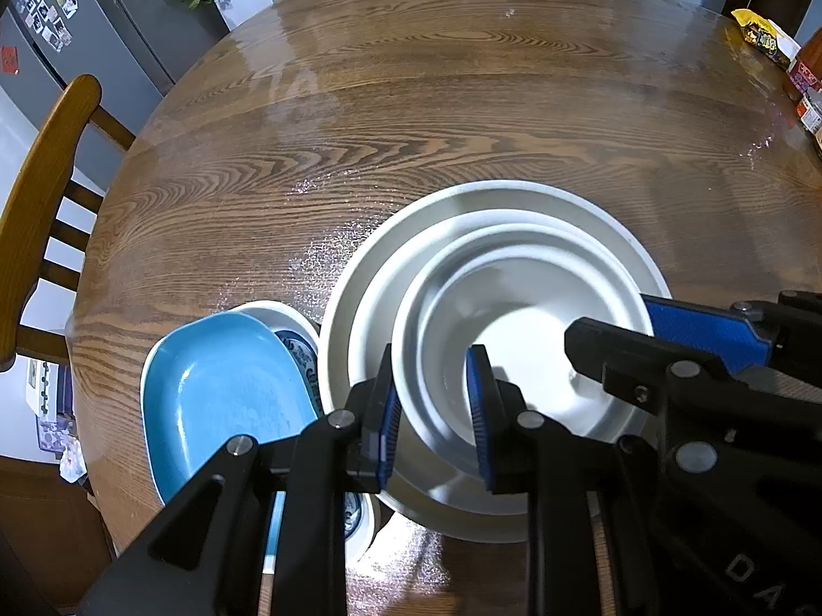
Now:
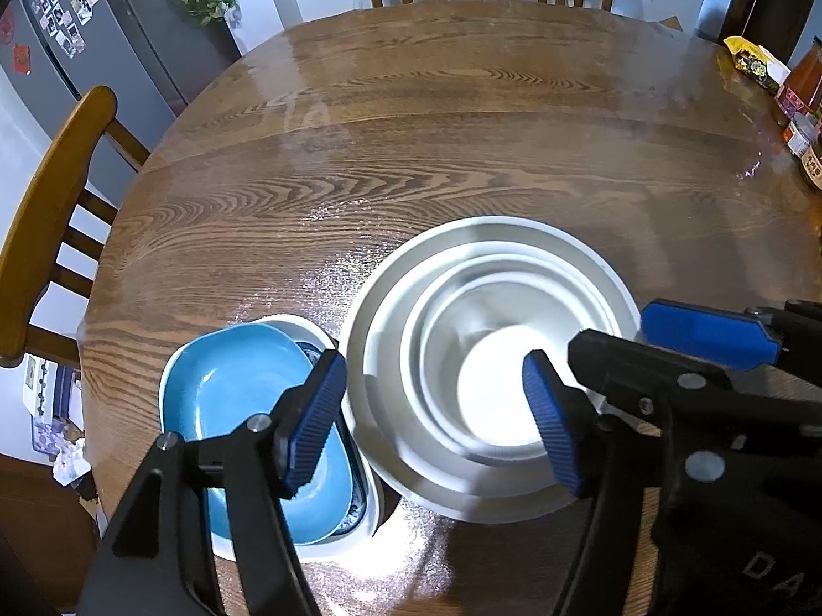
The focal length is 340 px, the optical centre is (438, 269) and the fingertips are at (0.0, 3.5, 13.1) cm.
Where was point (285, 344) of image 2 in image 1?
[263, 333]
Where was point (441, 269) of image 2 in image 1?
[440, 244]
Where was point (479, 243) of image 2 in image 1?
[486, 212]
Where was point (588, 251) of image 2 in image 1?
[613, 219]
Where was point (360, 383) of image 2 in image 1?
[346, 378]
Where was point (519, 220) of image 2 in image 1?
[530, 185]
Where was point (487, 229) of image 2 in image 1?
[494, 196]
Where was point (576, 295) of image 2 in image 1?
[601, 271]
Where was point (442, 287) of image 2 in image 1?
[442, 264]
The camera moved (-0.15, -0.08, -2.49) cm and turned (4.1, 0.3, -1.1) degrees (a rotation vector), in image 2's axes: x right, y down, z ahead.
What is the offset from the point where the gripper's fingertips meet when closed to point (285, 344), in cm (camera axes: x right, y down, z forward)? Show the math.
In image 1: (263, 333)
Lens distortion: large, but it mostly cancels out here
Corrected for the turn = (263, 333) rotated by (-4.1, -0.3, 1.1) degrees = (256, 355)
Parallax in x = 256 - 285 = -29 px
Pixels from centre = 256 - 438 = -182 px
Depth = (focal length * move right - pixels from centre * move ahead) / parallax = (340 * (-0.15) - (-182) * (-2.49)) / (-29) = (-51 - 453.18) / (-29) = -504.18 / (-29) = 17.4 cm
Right of the camera ≈ -8.6 cm
Down from the camera ≈ 4.2 cm
Offset = (right, down, depth) - fingertips = (-8.6, 4.2, 17.4) - (0.0, 3.5, 13.1) = (-8.6, 0.7, 4.3) cm
Between the fingers? no
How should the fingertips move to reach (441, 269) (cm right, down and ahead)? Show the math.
In image 1: (440, 244)
Lens distortion: small
Corrected for the turn = (440, 244) rotated by (-4.1, -0.3, 1.1) degrees = (438, 268)
Parallax in x = 438 - 441 = -3 px, too small to triangulate
Estimated depth ≈ 15.7 cm
Right of the camera = (x - centre x) * depth / focal length = (441 - 438) * 15.7 / 340 = 0.1 cm
Down from the camera = (y - centre y) * depth / focal length = (269 - 269) * 15.7 / 340 = 0.0 cm
Offset = (right, down, depth) - fingertips = (0.1, 0.0, 15.7) - (0.0, 3.5, 13.1) = (0.1, -3.5, 2.6) cm
Between the fingers? no
